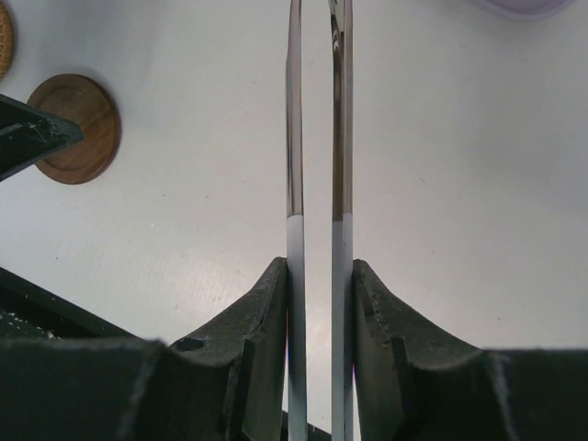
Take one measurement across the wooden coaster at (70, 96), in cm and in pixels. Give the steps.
True span ≈ 8.8 cm
Edges: (68, 74), (84, 182)
Span in the image = √((84 − 68)² + (182 − 74)²) = 109 px
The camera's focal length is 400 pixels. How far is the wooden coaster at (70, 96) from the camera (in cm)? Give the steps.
Depth = focal length × true span / span in the image = 400 × 8.8 / 109 = 32.3 cm
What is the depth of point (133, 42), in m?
0.31
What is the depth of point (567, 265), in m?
0.27
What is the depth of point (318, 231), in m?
0.30
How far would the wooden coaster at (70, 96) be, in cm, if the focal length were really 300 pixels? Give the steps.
Depth = focal length × true span / span in the image = 300 × 8.8 / 109 = 24.2 cm
